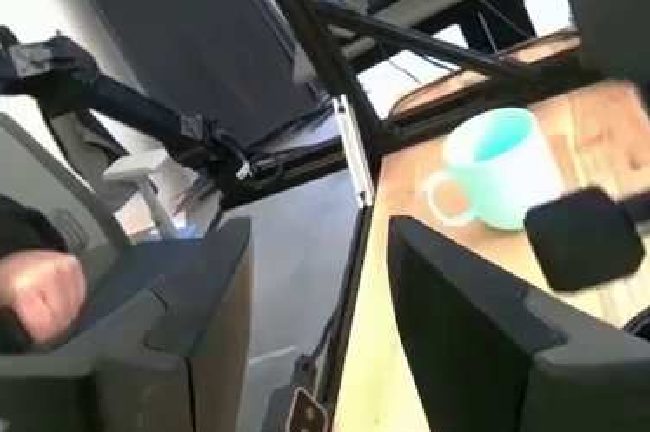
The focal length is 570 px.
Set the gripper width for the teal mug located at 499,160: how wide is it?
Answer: 11.2 cm
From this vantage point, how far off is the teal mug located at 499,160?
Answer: 49.2 cm
